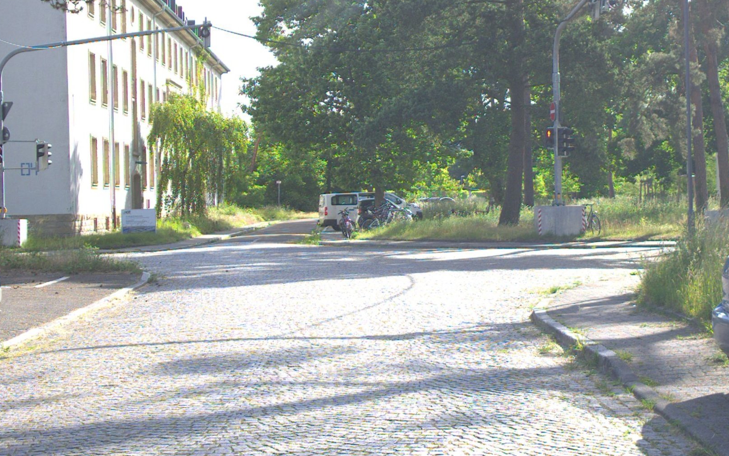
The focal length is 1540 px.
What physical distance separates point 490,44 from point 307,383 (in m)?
39.7

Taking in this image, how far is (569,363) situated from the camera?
14516 mm

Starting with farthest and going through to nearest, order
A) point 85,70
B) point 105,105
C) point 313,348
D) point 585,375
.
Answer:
1. point 105,105
2. point 85,70
3. point 313,348
4. point 585,375

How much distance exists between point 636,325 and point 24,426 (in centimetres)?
823

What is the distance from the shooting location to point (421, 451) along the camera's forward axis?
9.31m

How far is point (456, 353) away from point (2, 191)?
4606 cm

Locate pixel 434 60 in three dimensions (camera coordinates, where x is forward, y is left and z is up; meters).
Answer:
(53.22, -2.43, 5.73)

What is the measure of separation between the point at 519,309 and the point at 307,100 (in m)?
46.4

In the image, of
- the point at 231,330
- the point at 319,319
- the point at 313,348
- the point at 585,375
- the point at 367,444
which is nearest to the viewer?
the point at 367,444

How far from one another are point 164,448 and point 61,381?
4.27 m

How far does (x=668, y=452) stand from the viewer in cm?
959

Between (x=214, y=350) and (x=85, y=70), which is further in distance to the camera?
(x=85, y=70)

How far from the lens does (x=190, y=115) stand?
76.8 metres

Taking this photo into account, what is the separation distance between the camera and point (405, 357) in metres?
14.8

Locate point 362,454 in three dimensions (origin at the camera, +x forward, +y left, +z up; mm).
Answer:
(9349, 9, -1362)

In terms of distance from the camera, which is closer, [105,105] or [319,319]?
[319,319]

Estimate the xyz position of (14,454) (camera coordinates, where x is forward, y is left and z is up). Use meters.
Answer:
(9.52, 2.16, -1.39)

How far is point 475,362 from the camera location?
14456 mm

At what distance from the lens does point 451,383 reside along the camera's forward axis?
1280 cm

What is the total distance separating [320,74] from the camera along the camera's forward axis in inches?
2590

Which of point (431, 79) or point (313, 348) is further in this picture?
point (431, 79)

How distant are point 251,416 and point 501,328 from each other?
7.67 meters

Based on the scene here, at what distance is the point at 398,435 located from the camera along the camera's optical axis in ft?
32.5
